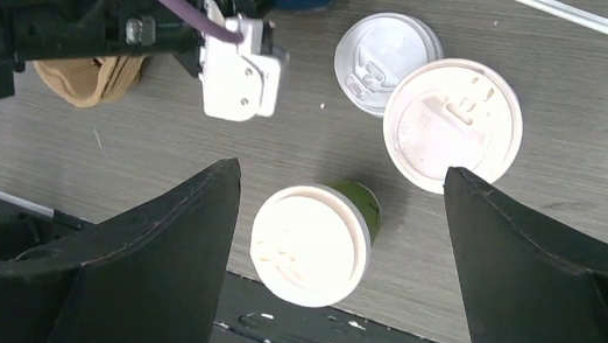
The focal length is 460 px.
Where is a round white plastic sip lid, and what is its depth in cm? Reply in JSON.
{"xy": [454, 112], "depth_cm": 29.1}
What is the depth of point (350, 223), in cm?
31.6
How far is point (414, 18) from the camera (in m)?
0.396
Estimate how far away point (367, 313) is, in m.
0.432
